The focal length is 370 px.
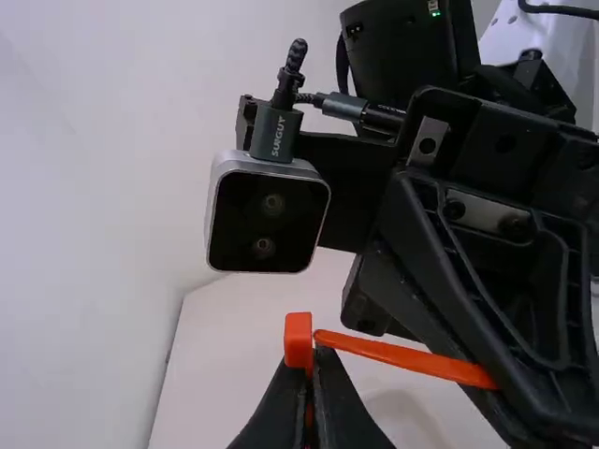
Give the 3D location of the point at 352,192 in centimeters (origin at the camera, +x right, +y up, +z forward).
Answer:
(1.8, 1.4, 14.7)

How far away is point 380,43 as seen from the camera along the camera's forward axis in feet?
0.601

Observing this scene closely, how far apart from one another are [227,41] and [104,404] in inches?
27.89

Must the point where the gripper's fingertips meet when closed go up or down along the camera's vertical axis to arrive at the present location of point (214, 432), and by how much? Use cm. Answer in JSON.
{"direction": "down", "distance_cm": 26.3}

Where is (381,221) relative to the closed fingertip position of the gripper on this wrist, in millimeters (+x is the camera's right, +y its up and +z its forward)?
(25, 37, 33)

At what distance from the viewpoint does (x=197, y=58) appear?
0.770 m

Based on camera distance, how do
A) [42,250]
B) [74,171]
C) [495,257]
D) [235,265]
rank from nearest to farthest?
[495,257] < [235,265] < [42,250] < [74,171]

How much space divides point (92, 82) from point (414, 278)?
2.825 ft

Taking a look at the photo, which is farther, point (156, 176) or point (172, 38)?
point (156, 176)

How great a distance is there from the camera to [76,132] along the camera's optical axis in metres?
0.776

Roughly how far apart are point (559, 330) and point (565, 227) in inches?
1.78

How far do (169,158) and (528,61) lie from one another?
75.9 cm

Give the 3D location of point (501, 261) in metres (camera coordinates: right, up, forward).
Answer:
(0.062, -0.011, 0.116)

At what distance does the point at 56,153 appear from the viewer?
70.6 centimetres

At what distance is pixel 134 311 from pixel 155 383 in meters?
0.144

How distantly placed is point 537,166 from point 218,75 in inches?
30.83

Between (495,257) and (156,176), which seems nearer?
(495,257)

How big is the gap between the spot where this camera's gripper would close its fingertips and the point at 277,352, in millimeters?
567

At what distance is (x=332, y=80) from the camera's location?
0.835 metres

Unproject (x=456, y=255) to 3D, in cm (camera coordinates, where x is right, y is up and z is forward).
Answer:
(4.0, -0.7, 9.8)

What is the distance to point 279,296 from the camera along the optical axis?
77.9 cm

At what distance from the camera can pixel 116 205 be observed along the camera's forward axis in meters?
0.843

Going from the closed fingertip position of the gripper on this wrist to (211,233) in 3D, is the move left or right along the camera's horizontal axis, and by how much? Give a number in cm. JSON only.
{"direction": "left", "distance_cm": 3.4}

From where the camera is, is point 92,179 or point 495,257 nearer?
point 495,257

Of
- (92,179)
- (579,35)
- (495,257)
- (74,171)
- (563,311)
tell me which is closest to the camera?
(563,311)

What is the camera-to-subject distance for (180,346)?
0.757 m

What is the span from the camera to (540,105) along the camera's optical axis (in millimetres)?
216
